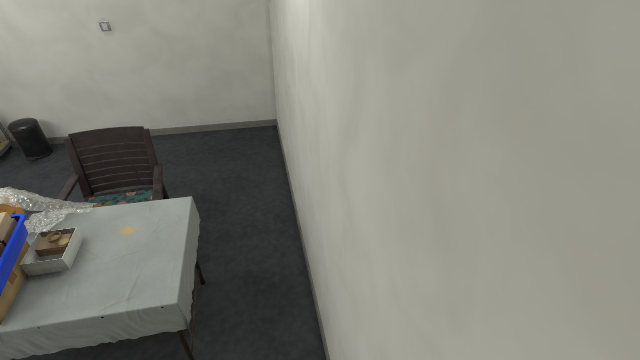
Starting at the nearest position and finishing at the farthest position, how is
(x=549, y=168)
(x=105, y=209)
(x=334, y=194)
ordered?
(x=549, y=168)
(x=334, y=194)
(x=105, y=209)

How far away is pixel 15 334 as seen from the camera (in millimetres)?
1377

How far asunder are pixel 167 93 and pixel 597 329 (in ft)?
13.35

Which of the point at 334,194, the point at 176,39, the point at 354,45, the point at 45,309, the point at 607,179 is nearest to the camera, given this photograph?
the point at 607,179

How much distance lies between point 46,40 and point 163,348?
3059 mm

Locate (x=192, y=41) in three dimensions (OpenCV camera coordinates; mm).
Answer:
(-1290, -1401, 3465)

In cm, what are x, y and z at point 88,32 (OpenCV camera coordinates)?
(-218.8, -139.4, 323.7)

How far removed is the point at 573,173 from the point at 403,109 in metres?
0.35

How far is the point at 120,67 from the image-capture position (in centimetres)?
347.7

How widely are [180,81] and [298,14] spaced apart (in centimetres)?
246.2

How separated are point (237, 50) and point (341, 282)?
3012 millimetres

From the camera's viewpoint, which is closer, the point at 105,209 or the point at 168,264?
the point at 168,264

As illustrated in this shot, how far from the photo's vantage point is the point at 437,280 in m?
0.56

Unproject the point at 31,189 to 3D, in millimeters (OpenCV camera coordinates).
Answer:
(-2681, 88, 3183)

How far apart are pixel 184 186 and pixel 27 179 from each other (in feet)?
5.04

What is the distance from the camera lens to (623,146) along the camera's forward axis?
0.25 metres

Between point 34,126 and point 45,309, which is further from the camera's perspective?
point 34,126

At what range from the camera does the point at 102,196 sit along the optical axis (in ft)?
8.04

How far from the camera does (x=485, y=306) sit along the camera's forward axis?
442 mm

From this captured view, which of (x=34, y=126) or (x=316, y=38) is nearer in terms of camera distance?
(x=316, y=38)

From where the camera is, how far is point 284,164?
3556mm

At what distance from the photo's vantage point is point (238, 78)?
378.4 centimetres

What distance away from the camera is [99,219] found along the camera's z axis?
6.072ft
